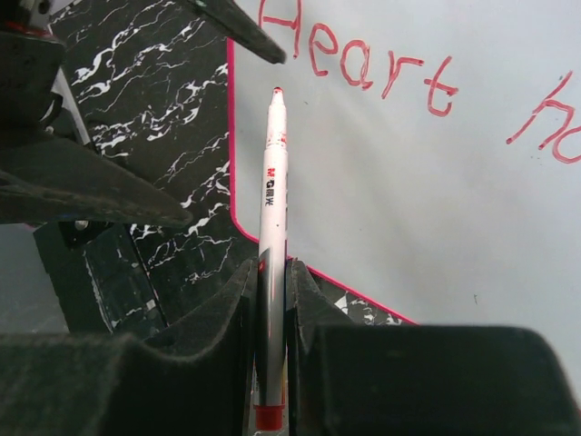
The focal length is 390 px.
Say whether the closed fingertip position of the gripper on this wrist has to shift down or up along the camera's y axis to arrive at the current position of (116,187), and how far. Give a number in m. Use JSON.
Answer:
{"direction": "up", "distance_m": 0.032}

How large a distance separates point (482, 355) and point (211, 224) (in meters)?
0.442

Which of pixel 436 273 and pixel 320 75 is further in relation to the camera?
pixel 436 273

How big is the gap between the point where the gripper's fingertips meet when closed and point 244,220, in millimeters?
255

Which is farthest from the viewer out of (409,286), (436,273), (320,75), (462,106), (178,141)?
(178,141)

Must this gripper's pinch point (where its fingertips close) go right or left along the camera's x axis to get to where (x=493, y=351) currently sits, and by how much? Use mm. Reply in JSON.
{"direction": "right", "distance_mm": 24}

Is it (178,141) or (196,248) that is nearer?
(196,248)

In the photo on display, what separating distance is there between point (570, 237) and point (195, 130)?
0.404 meters

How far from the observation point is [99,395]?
0.033 metres

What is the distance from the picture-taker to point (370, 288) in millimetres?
362

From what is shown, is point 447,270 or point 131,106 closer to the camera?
point 447,270

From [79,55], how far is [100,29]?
4.8 centimetres

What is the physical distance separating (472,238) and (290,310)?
8.31 inches

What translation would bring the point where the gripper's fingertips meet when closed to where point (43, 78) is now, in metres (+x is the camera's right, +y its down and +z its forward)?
(-0.092, -0.075, 0.007)

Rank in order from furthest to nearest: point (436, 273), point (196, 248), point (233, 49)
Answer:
point (196, 248)
point (436, 273)
point (233, 49)

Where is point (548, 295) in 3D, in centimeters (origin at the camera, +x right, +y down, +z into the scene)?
(17.7, 5.3, 26.5)

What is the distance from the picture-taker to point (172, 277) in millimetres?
458

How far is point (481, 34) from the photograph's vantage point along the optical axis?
0.199 metres

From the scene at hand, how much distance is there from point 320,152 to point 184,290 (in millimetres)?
249

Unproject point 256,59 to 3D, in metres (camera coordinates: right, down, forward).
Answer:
(-0.024, -0.112, 0.280)

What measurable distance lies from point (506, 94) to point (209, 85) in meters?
0.377

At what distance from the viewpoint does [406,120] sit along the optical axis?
0.248 m

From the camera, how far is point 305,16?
0.242 metres

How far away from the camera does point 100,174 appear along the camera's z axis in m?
0.161

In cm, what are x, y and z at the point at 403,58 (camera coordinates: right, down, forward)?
(6.5, -9.2, 22.7)

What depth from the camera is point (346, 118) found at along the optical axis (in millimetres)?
270

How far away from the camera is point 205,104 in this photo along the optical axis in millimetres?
496
